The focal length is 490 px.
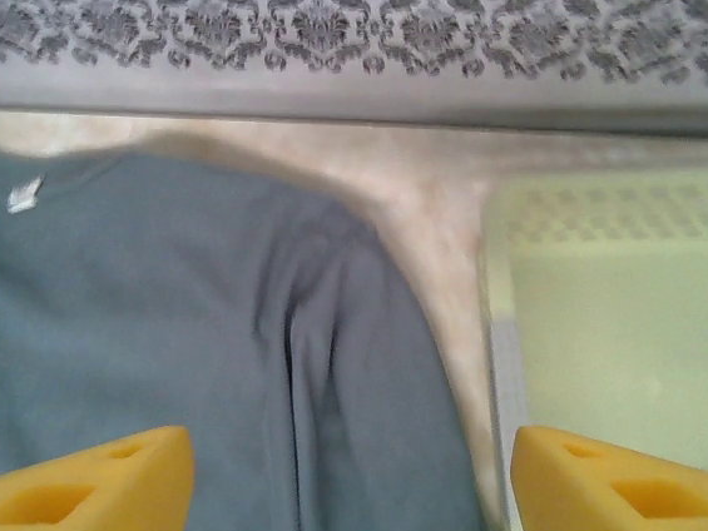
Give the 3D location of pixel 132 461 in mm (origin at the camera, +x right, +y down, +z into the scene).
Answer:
(-34, 30, 75)

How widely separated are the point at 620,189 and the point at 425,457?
0.549 ft

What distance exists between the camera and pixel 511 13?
0.835 ft

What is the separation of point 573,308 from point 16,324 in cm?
33.1

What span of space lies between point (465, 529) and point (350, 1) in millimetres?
280

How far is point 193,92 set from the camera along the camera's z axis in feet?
1.068

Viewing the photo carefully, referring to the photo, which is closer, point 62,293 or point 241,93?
point 62,293

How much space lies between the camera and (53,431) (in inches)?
10.73

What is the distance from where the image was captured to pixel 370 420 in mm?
272

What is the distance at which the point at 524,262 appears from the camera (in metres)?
0.296

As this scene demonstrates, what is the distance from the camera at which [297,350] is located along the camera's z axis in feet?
0.931

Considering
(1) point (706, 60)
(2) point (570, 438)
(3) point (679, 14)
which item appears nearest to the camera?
(2) point (570, 438)

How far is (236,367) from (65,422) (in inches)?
3.93

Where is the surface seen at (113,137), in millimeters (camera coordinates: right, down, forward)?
(-163, -87, 331)

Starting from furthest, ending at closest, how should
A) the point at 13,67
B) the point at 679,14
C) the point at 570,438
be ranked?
the point at 13,67, the point at 679,14, the point at 570,438

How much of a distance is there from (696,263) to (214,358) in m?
0.289

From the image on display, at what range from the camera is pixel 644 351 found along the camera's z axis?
0.914 ft

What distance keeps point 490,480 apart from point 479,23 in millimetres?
243

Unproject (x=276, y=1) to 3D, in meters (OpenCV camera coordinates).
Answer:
(-0.041, -0.138, 0.256)

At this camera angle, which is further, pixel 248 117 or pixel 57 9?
pixel 248 117

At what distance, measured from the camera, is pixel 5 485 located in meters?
0.068

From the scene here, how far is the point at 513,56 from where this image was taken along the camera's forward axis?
283 millimetres
